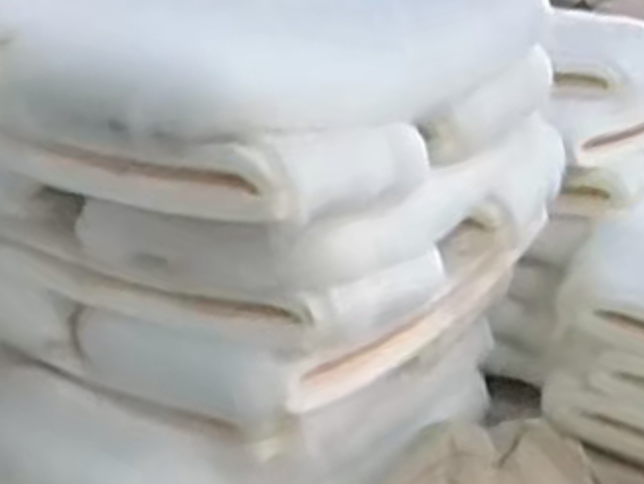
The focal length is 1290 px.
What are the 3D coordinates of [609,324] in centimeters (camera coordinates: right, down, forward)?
(25.9, 7.4, 114.4)

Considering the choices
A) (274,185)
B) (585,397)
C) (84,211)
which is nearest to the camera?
(274,185)

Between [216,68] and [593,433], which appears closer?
[216,68]

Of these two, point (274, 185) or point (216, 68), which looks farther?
point (216, 68)

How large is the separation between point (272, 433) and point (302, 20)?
0.32 metres

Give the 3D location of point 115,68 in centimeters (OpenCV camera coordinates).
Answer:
(-15.8, -13.4, 100.8)

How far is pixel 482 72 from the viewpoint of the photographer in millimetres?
1031

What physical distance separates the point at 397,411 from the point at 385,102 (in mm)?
262

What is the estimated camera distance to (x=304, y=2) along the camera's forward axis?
3.336 feet

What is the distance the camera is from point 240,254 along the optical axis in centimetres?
84.1

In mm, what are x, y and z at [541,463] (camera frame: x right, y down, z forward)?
(190, 190, 1101)

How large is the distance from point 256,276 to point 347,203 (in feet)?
0.25

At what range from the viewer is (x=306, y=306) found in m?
0.88

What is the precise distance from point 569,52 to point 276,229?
2.474ft

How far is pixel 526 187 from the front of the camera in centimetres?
118.9

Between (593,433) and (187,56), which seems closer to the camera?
(187,56)

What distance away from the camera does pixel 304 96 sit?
1.02 metres

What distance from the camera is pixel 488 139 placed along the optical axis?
3.473 feet

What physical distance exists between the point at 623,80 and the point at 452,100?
48.3cm

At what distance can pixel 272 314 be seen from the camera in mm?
875

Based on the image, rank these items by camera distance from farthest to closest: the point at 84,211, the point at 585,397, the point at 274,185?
the point at 585,397, the point at 84,211, the point at 274,185

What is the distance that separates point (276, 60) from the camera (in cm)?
101.7

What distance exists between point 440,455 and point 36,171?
16.04 inches
